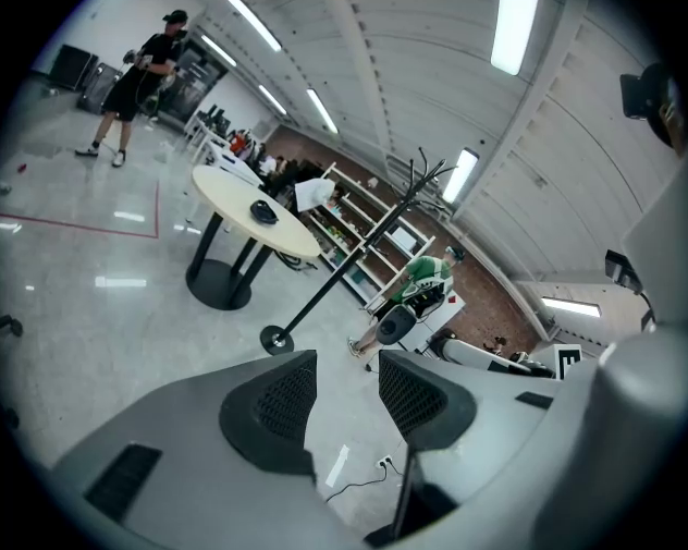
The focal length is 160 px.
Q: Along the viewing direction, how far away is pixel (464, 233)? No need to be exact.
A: ~2.89 meters
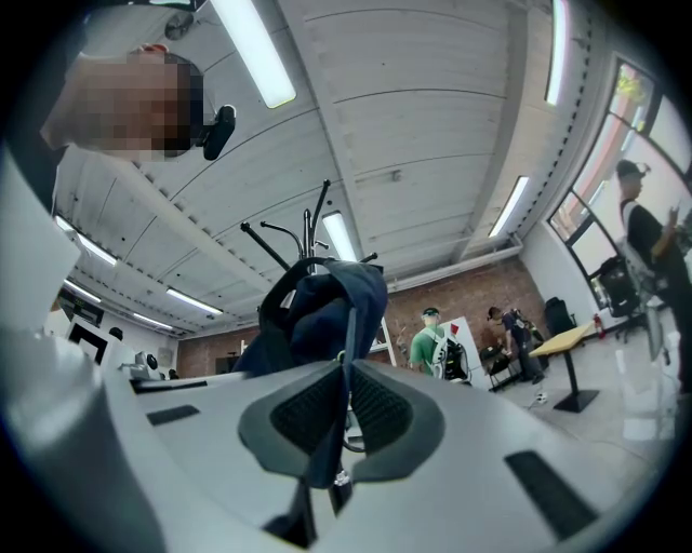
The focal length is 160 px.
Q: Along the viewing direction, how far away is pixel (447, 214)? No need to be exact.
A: ~2.17 meters
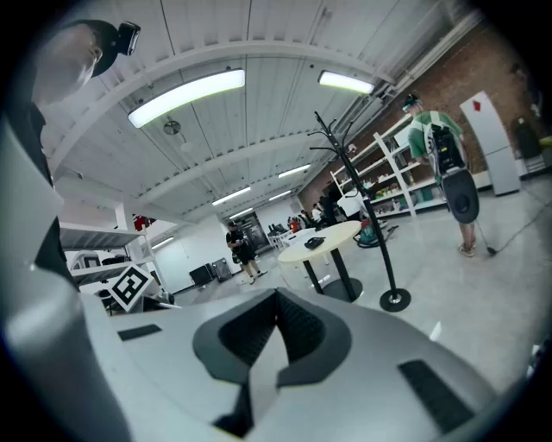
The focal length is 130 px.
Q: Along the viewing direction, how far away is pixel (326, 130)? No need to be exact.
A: ~0.86 meters
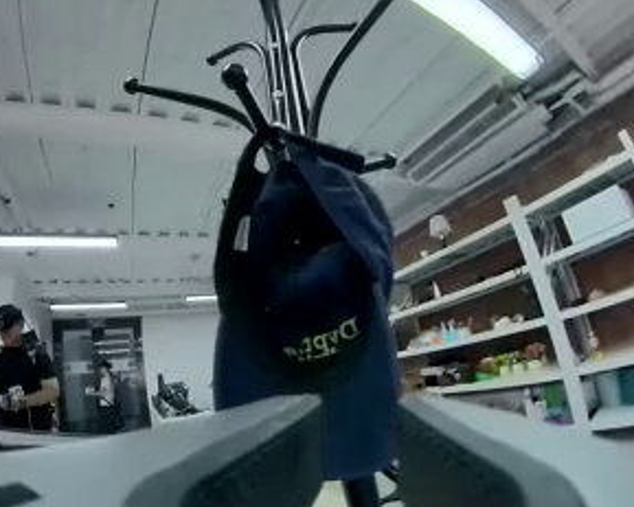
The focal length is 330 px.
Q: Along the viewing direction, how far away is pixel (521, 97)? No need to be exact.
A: ~2.19 meters
